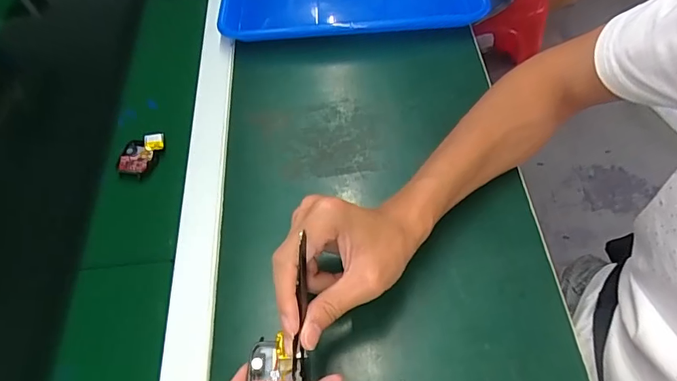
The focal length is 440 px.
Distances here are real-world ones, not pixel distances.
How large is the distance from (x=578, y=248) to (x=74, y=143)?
68.22 inches

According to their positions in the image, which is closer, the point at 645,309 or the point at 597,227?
the point at 645,309

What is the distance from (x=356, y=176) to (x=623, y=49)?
0.249 meters

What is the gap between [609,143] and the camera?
123.5 centimetres

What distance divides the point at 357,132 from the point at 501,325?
235 millimetres

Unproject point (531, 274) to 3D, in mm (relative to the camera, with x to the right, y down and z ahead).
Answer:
(168, 73, 384)

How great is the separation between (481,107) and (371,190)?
0.427ft

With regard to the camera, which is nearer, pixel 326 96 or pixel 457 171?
pixel 457 171

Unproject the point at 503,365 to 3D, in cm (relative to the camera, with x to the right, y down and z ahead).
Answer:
(13.0, 13.8, 34.9)

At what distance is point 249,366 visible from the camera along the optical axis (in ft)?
1.048

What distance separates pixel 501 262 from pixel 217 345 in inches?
10.07

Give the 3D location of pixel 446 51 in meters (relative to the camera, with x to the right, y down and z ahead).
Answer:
(0.134, -0.172, 0.548)

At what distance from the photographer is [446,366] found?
352mm

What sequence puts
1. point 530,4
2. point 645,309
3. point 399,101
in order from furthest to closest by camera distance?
point 530,4 → point 399,101 → point 645,309

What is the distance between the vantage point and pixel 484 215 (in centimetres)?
40.7

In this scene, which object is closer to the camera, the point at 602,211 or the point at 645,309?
the point at 645,309

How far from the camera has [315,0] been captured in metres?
0.591

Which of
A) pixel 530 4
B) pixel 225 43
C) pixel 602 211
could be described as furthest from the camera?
pixel 602 211

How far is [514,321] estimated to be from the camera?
366mm

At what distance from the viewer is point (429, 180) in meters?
0.368

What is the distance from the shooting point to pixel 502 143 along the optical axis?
0.398 m

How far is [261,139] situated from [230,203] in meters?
0.081

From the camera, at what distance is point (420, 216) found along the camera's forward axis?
0.351 metres
